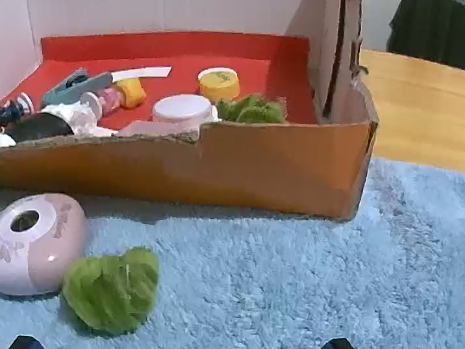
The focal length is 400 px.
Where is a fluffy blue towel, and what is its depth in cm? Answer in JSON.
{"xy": [409, 289], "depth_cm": 15.4}
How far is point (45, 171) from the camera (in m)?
0.187
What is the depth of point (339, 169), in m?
0.163
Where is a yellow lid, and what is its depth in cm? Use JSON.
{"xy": [219, 82], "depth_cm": 28.1}
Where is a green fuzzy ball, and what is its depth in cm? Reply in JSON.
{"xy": [251, 108], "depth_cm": 19.6}
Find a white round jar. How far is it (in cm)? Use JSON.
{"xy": [182, 108], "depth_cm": 24.8}
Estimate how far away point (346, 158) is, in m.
0.158
